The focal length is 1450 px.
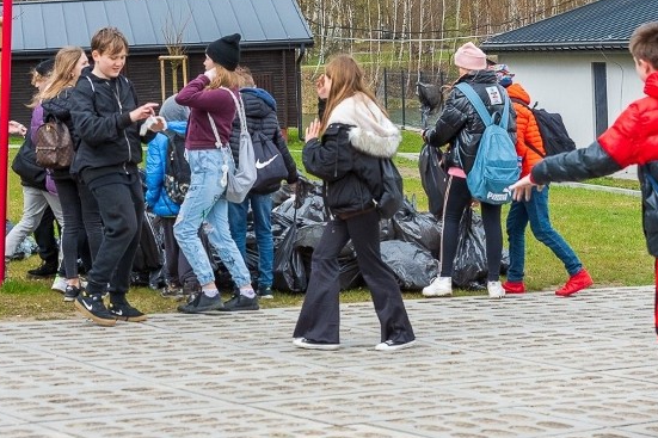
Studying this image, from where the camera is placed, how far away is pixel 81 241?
33.8 ft

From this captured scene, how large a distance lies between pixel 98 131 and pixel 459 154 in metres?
2.87

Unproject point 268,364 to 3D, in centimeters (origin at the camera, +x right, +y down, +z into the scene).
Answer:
(-34, 81, 808)

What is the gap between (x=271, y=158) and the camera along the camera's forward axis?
1048cm

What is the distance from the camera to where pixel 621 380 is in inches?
302

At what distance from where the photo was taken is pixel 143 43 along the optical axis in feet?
104

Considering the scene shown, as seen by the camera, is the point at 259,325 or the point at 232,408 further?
the point at 259,325

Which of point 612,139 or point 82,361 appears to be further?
point 82,361

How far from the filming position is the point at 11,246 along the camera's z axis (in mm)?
11419

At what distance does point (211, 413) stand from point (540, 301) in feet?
14.9

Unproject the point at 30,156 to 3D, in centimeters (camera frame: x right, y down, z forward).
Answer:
(-218, -45, 1059)

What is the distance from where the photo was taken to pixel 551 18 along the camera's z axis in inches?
1339

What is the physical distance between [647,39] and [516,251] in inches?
195

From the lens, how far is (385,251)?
1124cm

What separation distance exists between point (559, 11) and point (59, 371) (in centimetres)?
3962

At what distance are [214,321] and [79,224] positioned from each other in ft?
4.01

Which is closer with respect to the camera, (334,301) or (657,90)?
(657,90)

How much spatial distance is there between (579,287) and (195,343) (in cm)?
356

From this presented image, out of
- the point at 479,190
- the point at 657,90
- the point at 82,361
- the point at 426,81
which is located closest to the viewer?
the point at 657,90

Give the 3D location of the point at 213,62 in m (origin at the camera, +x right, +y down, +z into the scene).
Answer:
(-0.76, -1.03, 9.57)

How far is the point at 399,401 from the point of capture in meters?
7.07

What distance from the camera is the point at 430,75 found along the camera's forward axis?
151 ft

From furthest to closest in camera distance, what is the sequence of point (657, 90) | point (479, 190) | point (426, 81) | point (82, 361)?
point (426, 81)
point (479, 190)
point (82, 361)
point (657, 90)
